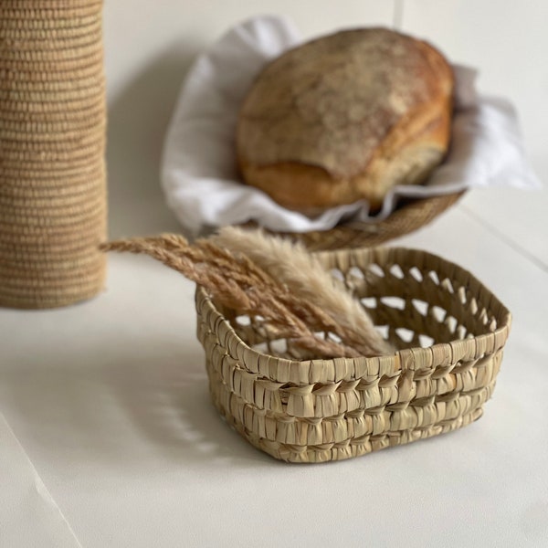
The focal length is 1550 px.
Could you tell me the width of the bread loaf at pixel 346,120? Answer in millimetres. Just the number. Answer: 215
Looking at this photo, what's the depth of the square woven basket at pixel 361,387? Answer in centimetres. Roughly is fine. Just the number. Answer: 113
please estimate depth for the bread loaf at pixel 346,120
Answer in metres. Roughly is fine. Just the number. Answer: 1.43
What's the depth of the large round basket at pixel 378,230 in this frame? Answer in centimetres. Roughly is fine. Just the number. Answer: 144
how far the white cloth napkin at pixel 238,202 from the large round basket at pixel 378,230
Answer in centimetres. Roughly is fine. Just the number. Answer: 13
